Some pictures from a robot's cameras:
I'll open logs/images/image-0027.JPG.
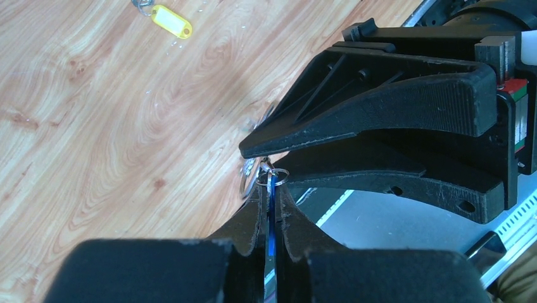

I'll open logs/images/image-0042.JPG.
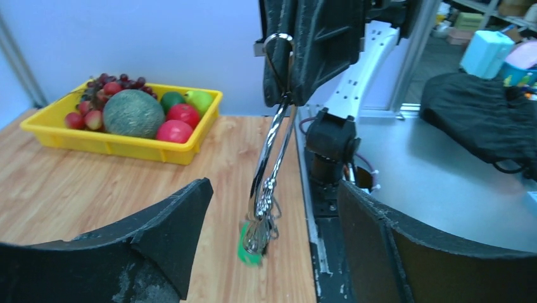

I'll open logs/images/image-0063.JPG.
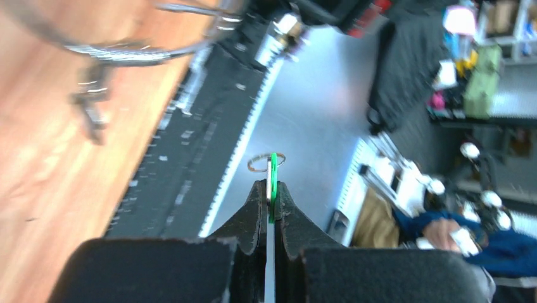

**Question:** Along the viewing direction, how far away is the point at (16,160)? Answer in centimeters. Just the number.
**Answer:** 23.8

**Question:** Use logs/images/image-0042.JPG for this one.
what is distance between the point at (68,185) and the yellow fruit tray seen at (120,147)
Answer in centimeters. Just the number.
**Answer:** 11.6

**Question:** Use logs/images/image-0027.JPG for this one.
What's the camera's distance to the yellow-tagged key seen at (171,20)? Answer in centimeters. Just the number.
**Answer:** 31.6

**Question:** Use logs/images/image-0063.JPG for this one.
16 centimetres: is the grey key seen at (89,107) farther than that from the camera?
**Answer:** yes

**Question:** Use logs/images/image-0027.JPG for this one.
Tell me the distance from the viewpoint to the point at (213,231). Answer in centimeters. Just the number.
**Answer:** 42.0

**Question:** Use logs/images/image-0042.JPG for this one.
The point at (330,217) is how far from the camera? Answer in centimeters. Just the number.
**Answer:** 49.0

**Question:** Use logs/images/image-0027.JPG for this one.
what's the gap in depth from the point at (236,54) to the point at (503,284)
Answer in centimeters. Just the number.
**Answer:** 54.1

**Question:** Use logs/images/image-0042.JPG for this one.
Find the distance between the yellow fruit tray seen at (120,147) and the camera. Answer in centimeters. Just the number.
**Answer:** 56.7

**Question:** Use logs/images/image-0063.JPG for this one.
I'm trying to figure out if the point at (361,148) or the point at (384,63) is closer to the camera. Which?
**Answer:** point at (384,63)

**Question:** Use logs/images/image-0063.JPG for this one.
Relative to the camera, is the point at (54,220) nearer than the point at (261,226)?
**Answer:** no

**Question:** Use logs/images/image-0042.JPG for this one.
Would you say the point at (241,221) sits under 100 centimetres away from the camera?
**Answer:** yes

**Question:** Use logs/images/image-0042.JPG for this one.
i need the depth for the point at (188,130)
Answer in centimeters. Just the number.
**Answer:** 57.5

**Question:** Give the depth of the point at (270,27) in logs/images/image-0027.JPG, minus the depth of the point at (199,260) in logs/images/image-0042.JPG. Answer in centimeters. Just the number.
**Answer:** -6.8

